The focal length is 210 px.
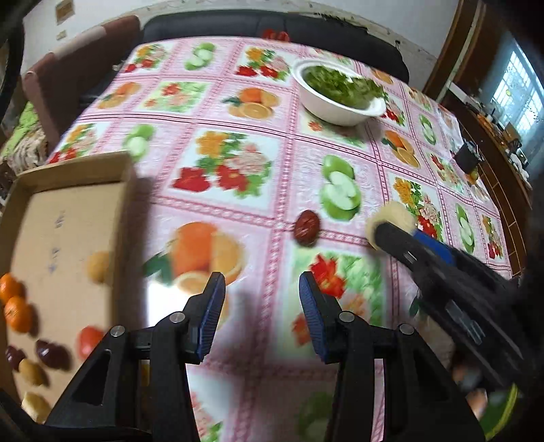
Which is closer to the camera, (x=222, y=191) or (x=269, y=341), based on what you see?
(x=269, y=341)

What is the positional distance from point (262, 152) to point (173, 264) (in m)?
0.149

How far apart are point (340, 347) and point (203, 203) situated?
6.31 inches

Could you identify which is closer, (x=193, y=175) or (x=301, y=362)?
(x=301, y=362)

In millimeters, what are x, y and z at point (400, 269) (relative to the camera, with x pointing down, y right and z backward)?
(47, 142, -177)

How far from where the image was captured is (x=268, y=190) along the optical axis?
0.658 feet

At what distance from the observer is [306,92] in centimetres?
22.9

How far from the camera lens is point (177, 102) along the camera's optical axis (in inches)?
10.03

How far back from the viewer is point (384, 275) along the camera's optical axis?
17.2 centimetres

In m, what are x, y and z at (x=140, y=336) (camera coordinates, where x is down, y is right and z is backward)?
(0.047, -0.051, -0.068)

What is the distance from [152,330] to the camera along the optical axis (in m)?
0.066

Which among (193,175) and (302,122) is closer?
(193,175)

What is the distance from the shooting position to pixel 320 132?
25.4cm

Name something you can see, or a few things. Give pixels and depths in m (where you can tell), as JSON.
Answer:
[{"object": "tomato", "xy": [90, 340]}, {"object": "cardboard box", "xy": [68, 169]}, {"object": "brown armchair", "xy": [78, 51]}, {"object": "chunk", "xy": [390, 212], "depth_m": 0.133}, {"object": "date", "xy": [306, 226], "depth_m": 0.168}]

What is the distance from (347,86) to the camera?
0.773 ft

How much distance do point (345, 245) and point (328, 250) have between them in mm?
20

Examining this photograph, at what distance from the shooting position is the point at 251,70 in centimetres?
29.7

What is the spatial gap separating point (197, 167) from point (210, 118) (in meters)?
0.087
